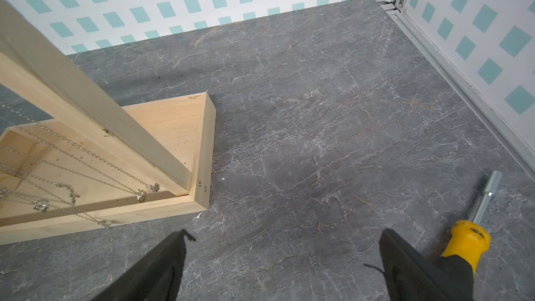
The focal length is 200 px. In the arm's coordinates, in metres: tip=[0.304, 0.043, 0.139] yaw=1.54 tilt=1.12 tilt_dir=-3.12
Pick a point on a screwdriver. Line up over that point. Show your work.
Screwdriver: at (470, 241)
Where the gripper would land: (298, 274)
Gap right in the image ≈ 0.155 m
Gap up in the image ≈ 0.020 m
Image right, in the arm's axes = (cos(yaw), sin(yaw)) = (cos(1.54), sin(1.54)) = (0.031, 1.000)
Image up, in the arm's axes = (-sin(yaw), cos(yaw)) = (-1.000, 0.031)
Move = gap right × image right + gap up × image up = 0.155 × (0.031, 1.000) + 0.020 × (-1.000, 0.031) = (-0.015, 0.156) m
Goal = tip + move = (0.304, 0.043) + (-0.015, 0.156) = (0.289, 0.199) m
Length of the move = √((-0.015)² + 0.156²) = 0.157 m
Lined up before the move (within 0.02 m)? 0.157 ≥ 0.02, so no
